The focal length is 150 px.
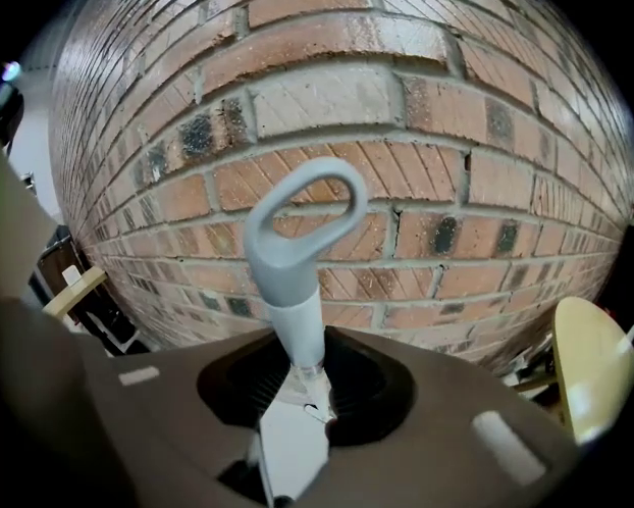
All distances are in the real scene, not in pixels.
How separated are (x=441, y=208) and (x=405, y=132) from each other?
2.93 inches

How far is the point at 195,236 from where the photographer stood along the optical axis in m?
0.17

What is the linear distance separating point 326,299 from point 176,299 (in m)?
0.35

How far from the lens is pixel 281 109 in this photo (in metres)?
0.10

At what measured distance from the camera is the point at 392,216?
5.07 inches

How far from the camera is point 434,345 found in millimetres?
215

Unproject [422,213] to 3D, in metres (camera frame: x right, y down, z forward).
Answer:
(0.097, -0.037, 0.123)

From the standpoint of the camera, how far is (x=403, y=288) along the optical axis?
0.16 meters

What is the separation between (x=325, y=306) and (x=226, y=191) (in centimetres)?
17.7

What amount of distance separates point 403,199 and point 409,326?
0.600 feet

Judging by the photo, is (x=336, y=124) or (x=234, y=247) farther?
(x=234, y=247)

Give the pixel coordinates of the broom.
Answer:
[295,261]

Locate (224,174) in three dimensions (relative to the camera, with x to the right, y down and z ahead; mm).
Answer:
(-91, -78, 128)

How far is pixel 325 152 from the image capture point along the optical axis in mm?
110

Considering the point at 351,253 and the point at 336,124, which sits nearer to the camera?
the point at 336,124

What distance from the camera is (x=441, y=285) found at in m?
0.15

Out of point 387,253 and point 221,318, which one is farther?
point 221,318

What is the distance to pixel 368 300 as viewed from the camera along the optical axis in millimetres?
179
